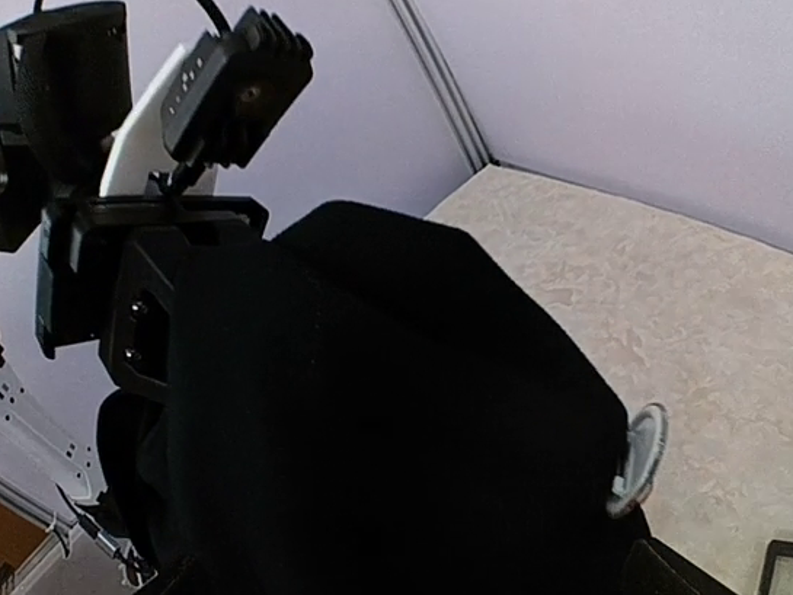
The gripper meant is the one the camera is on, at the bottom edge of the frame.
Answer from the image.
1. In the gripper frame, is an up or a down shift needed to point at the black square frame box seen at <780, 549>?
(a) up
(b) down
b
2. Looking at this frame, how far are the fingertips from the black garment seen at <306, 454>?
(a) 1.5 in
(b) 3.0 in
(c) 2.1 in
a
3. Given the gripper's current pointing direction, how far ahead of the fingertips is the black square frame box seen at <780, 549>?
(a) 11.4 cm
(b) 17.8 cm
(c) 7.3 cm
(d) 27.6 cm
a
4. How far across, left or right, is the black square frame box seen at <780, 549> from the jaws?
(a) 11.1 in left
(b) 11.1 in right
b
